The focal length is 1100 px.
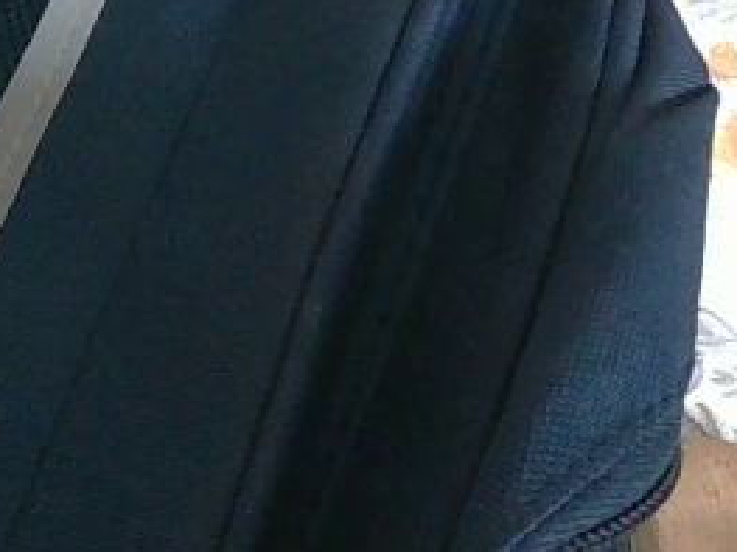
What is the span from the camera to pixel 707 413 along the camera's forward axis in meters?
0.410

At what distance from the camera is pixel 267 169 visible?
0.124m

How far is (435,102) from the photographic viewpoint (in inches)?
4.88

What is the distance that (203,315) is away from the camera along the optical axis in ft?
0.398

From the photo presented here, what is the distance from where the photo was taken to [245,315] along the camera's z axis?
11.9cm

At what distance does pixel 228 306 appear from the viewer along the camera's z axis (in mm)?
121

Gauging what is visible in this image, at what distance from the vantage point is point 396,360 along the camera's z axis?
11.5 cm

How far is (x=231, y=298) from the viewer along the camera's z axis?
0.397 ft
